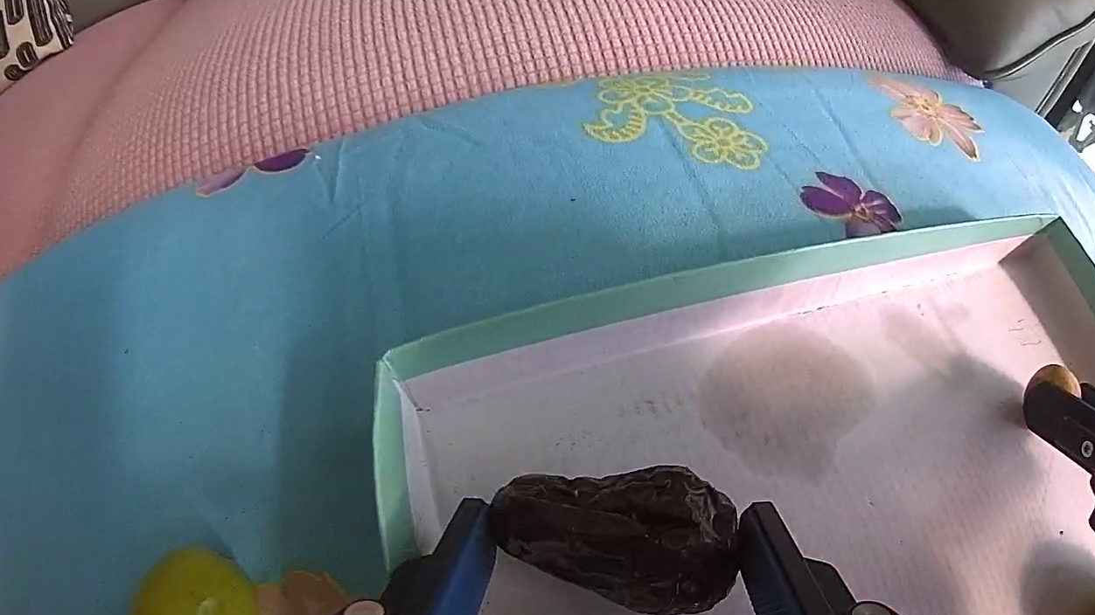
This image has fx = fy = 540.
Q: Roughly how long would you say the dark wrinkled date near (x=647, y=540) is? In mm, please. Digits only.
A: 52
